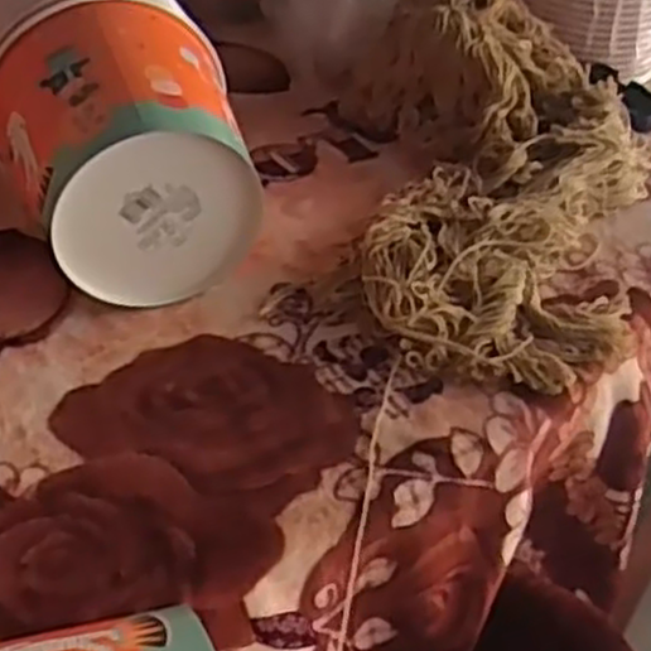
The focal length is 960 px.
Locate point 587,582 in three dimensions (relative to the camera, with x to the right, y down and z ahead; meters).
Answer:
(0.199, 0.195, 0.707)

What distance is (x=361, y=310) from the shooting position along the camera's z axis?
627 mm

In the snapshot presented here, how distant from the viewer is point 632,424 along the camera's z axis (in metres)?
0.645

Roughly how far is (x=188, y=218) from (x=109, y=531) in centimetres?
21.3

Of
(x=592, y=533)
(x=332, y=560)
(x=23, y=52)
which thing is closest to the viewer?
(x=332, y=560)

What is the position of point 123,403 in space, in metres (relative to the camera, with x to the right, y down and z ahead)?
(-0.117, 0.046, 0.561)

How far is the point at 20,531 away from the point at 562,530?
0.391 m

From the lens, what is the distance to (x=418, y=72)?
795 millimetres

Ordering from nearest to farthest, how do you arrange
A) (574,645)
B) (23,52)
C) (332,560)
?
(332,560)
(574,645)
(23,52)

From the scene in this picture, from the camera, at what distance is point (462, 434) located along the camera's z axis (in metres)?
0.550

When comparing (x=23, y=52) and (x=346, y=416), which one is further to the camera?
(x=23, y=52)

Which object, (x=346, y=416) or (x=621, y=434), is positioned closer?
(x=346, y=416)

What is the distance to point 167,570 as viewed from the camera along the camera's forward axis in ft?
1.539

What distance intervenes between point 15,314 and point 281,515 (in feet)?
0.777

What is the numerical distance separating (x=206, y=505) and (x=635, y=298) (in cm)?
34.5

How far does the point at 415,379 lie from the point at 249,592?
172mm

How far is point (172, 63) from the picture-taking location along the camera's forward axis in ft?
1.970

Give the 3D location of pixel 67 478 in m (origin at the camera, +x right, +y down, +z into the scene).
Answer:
(-0.137, 0.082, 0.514)

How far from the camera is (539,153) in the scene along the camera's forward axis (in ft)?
2.431

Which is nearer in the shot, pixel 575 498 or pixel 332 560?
pixel 332 560

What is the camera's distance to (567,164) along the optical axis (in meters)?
0.736

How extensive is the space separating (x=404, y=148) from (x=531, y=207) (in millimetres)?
169

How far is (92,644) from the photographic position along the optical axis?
15.85 inches
